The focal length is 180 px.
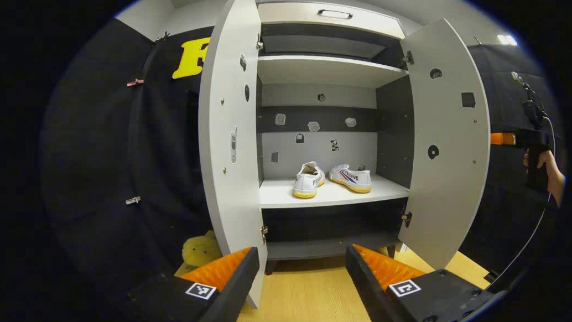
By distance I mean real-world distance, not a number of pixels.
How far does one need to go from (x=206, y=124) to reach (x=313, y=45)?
2.045 ft

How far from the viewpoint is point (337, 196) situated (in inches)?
18.81

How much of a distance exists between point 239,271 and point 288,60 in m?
0.551

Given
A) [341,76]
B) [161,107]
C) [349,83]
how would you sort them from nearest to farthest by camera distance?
[341,76] → [349,83] → [161,107]

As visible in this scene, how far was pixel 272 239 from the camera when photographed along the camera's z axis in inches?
21.33

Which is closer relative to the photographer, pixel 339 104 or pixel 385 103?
pixel 385 103

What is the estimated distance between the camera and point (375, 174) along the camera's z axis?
706mm

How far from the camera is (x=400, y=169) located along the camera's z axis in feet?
1.669

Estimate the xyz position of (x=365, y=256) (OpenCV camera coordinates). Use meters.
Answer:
(0.061, 0.085, 0.109)

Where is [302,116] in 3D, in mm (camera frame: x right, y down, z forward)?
(64, -204, 688)

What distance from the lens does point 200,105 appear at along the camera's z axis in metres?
0.175

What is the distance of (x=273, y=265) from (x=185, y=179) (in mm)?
617

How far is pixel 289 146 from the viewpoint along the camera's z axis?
2.320ft

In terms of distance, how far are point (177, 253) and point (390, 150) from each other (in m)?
1.323

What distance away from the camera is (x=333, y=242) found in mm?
500

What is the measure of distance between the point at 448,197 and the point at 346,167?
0.357 meters

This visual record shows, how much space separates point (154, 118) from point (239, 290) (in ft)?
3.270

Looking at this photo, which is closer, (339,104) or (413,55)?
(413,55)

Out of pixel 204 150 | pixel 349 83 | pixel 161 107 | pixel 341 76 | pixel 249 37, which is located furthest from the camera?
pixel 161 107

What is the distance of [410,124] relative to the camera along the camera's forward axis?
0.440m

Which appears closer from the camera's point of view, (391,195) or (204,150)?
(204,150)

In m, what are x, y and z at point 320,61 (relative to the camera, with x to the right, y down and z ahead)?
(0.096, -0.340, 0.447)

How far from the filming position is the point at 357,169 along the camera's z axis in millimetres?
719
